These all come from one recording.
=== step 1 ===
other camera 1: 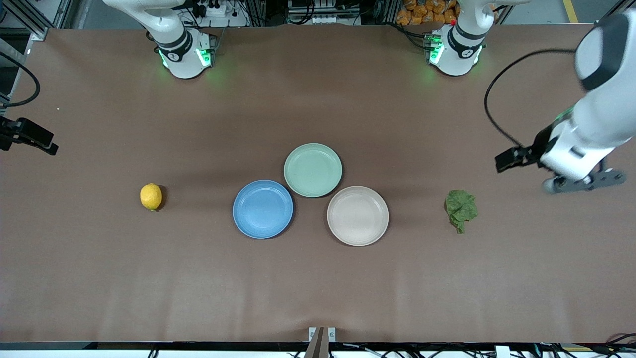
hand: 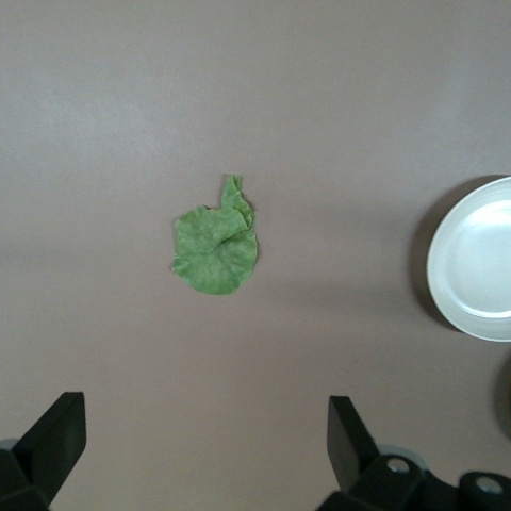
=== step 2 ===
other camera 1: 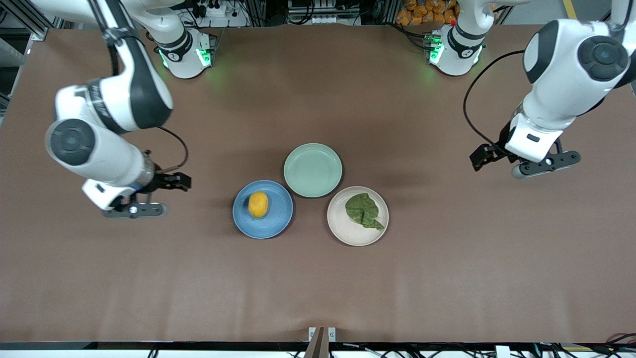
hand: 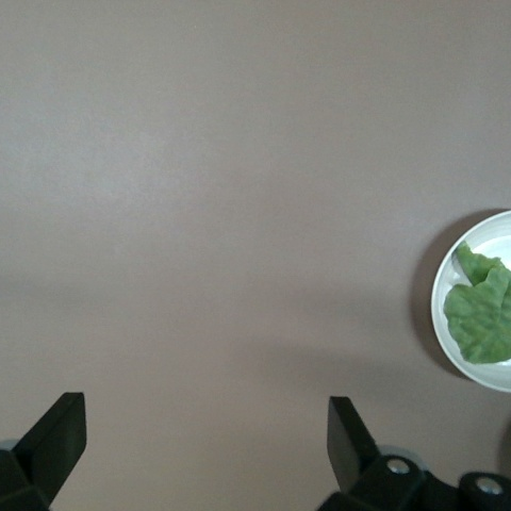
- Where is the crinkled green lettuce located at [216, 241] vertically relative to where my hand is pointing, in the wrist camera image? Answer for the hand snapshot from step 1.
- up: 5.6 cm
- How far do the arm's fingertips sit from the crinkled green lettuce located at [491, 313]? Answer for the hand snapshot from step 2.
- 40.0 cm
